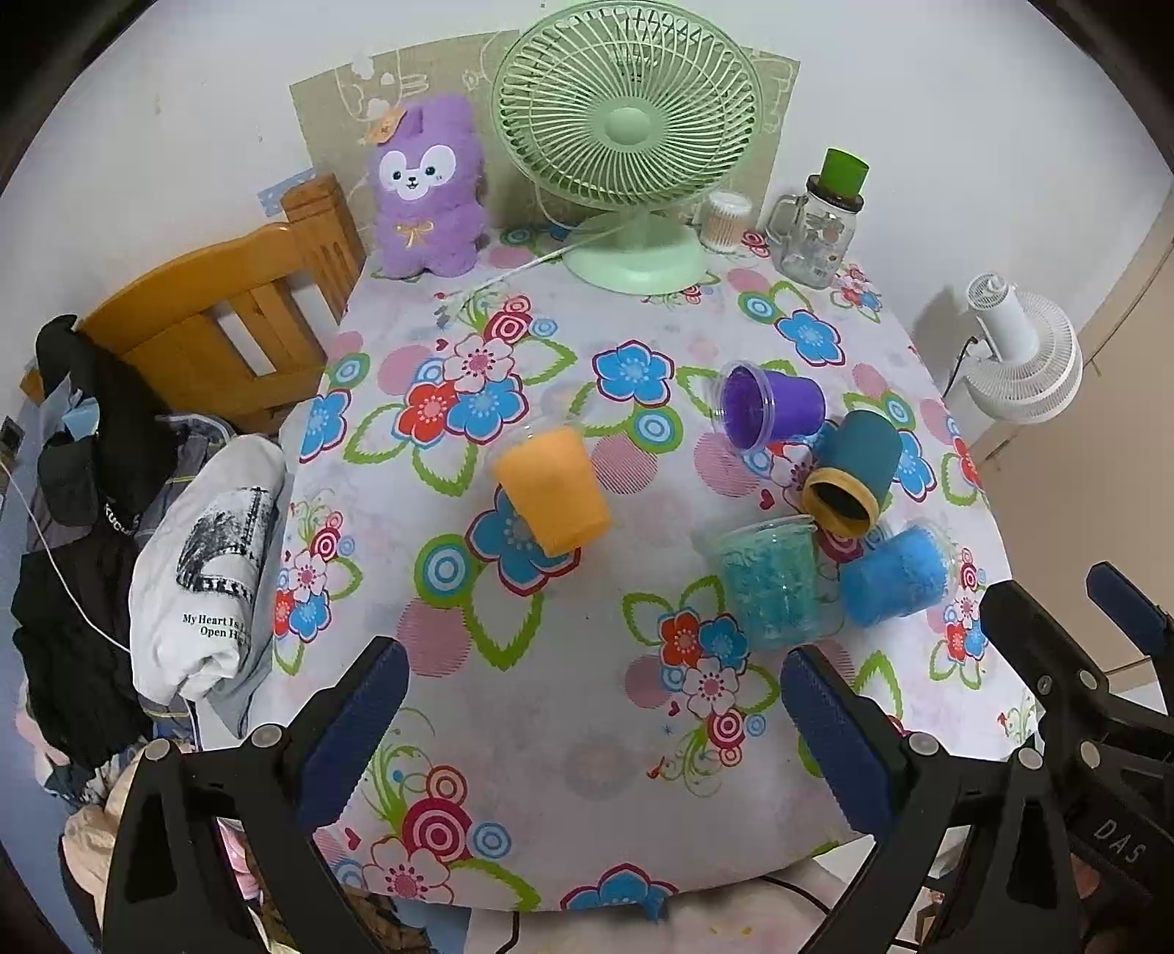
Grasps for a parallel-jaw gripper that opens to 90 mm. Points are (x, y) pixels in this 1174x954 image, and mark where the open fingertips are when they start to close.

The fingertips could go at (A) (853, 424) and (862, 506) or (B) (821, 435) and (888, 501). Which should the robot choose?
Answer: B

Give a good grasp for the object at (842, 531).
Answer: [[816, 437], [892, 499]]

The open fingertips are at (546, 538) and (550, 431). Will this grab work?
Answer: No

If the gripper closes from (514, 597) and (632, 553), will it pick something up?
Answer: No

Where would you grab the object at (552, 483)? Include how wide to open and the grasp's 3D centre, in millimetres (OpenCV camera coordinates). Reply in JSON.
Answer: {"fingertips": [[499, 517], [605, 465]], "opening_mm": 85, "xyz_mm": [-27, -14, 316]}

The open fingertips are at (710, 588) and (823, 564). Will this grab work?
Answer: Yes

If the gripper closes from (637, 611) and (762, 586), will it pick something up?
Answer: No

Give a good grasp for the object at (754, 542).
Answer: [[716, 600], [825, 569]]

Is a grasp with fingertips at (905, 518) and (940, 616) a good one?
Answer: Yes

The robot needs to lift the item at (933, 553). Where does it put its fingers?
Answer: [[888, 530], [911, 621]]

